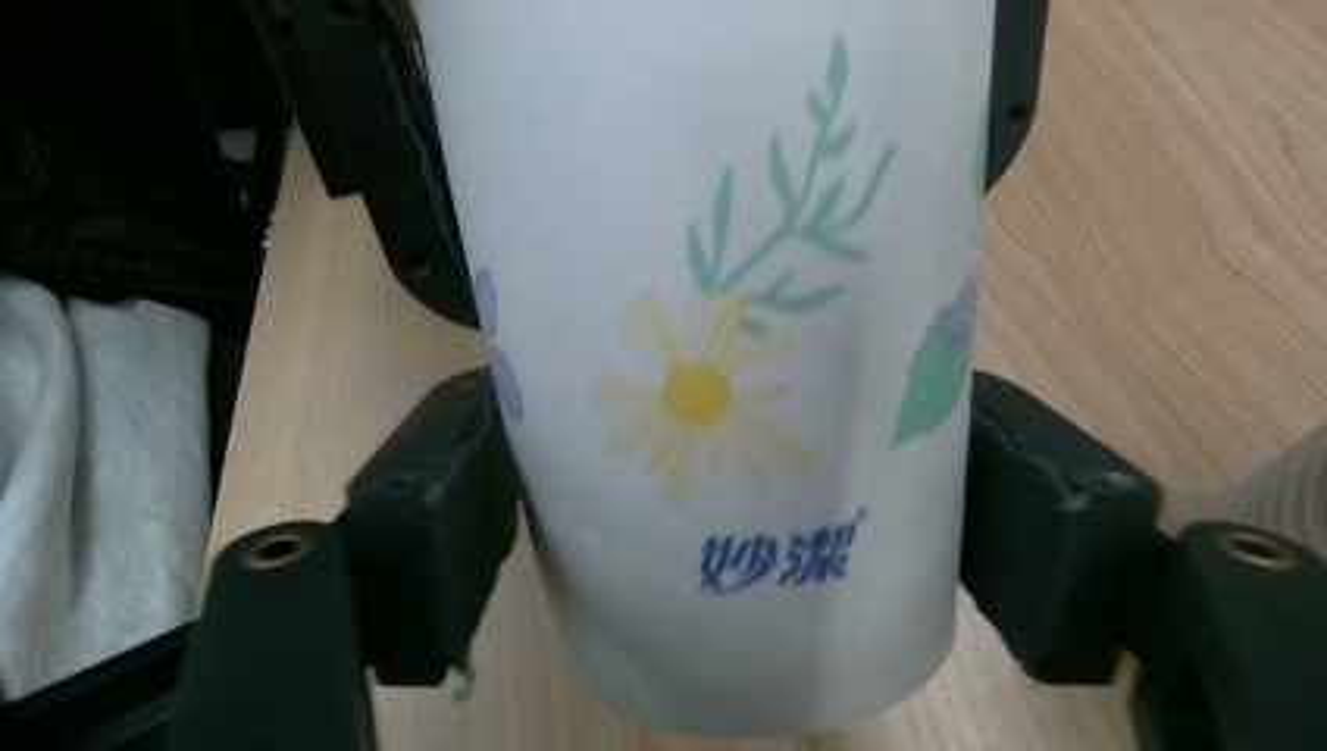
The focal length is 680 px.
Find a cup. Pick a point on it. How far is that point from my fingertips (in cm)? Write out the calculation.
Where the fingertips would meet: pixel (715, 414), depth ≈ 11.2 cm
Cup: pixel (715, 151), depth ≈ 4.8 cm
Forward = object depth - fingertip depth = 4.8 - 11.2 = -6.4 cm
Right of the fingertips ≈ -0.5 cm
Down from the fingertips ≈ -2.2 cm
Distance = sqrt(forward^2 + right^2 + down^2) = sqrt((-6.4)^2 + (-0.5)^2 + (-2.2)^2) = 6.8 cm
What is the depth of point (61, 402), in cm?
22.5
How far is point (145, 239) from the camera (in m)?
0.295
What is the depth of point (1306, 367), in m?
0.174
